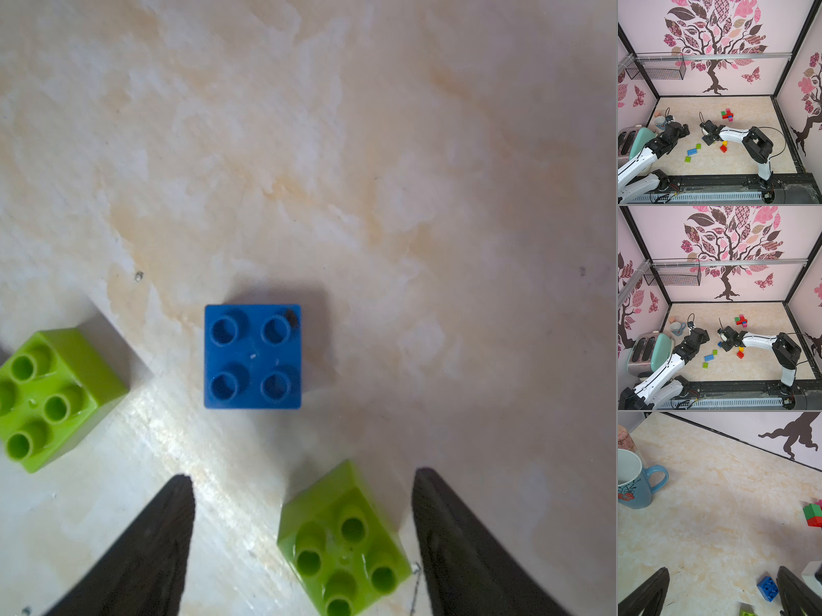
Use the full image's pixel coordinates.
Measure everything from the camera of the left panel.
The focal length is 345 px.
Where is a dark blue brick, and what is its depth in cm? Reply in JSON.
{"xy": [252, 355], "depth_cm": 11.1}
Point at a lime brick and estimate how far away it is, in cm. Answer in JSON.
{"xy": [342, 538], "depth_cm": 10.2}
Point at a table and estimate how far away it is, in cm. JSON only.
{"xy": [355, 133], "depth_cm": 13.2}
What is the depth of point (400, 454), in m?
0.13
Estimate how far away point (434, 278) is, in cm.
13.0
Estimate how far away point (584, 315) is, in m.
0.13
